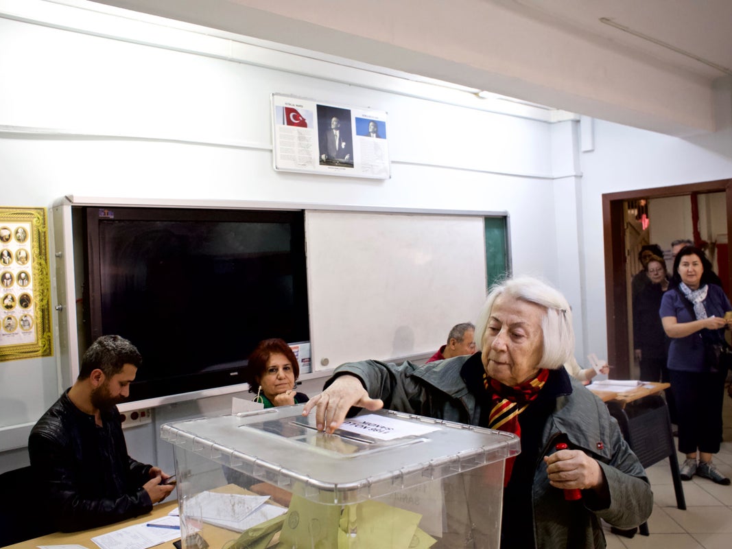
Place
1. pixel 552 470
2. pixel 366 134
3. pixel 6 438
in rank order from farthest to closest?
pixel 366 134, pixel 6 438, pixel 552 470

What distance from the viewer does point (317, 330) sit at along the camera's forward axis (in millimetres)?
3962

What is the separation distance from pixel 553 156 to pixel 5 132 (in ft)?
15.8

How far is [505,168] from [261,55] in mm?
2630

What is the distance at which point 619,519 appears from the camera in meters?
1.44

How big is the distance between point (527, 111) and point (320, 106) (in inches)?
97.4

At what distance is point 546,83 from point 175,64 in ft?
7.17

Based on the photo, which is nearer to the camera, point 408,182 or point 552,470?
point 552,470

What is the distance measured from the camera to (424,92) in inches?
190

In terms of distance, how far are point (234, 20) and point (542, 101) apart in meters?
2.24

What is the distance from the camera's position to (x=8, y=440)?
2.85 meters

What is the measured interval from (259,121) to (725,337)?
14.7 feet

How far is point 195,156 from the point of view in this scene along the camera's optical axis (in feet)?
11.7

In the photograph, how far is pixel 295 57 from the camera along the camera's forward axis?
400 cm

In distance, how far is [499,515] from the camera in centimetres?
112

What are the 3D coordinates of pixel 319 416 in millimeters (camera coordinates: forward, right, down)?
(1169, -91, 278)

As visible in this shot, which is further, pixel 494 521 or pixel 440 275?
pixel 440 275

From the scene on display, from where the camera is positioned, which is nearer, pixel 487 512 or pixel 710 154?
pixel 487 512

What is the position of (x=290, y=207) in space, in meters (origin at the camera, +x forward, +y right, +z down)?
(3.87, -0.49, -0.43)

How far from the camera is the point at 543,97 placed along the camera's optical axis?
3806 millimetres

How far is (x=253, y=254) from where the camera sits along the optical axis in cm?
369

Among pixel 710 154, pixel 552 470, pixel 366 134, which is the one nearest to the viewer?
pixel 552 470

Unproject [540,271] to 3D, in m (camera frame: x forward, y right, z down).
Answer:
(5.78, 1.67, -0.03)
